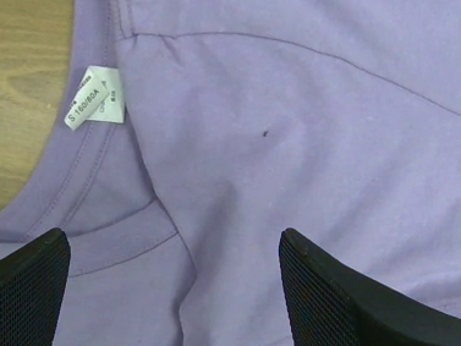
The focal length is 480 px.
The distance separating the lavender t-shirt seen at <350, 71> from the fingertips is 14 centimeters.
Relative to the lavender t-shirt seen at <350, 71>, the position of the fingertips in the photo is lower.
